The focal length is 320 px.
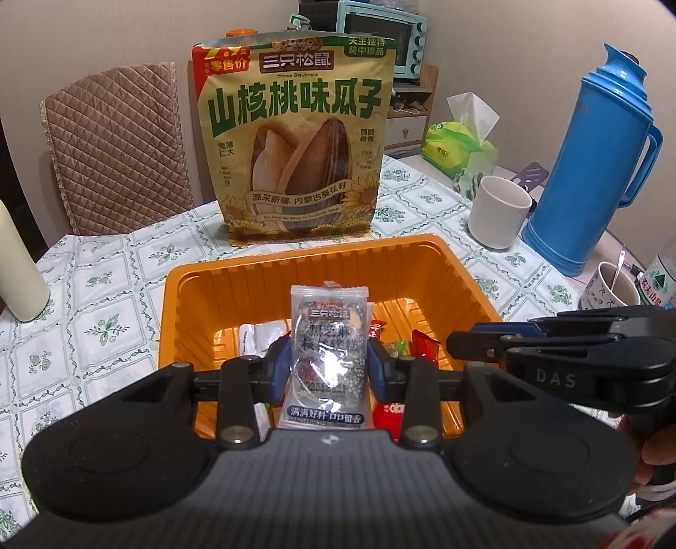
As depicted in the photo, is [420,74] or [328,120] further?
[420,74]

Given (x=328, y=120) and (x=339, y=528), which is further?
(x=328, y=120)

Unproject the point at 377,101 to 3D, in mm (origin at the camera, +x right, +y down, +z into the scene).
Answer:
(48, -170, 289)

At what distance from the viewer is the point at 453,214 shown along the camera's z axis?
18.91 inches

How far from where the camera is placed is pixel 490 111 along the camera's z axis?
514mm

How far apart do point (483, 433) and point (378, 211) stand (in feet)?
1.41

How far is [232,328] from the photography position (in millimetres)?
297

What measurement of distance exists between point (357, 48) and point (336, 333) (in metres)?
0.26

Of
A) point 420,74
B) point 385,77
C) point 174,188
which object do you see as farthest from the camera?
point 420,74

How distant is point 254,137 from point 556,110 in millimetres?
1034

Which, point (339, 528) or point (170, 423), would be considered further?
point (170, 423)

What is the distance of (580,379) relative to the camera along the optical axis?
89 millimetres

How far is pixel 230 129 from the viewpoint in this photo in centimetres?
27.6

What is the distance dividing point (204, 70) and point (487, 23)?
113.6 cm

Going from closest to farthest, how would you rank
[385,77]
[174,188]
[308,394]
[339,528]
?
[339,528] → [308,394] → [385,77] → [174,188]

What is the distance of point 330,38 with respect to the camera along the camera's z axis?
0.762ft

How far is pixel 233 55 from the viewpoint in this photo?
0.23 metres

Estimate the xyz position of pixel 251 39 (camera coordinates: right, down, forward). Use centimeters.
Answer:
(-7.0, -20.3, 22.1)

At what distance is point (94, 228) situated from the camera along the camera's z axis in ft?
2.62

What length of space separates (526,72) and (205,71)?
1.08m

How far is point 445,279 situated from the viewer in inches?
11.82

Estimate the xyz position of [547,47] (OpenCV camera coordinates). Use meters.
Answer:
(0.716, -0.724, 0.655)

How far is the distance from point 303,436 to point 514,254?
46.1 cm
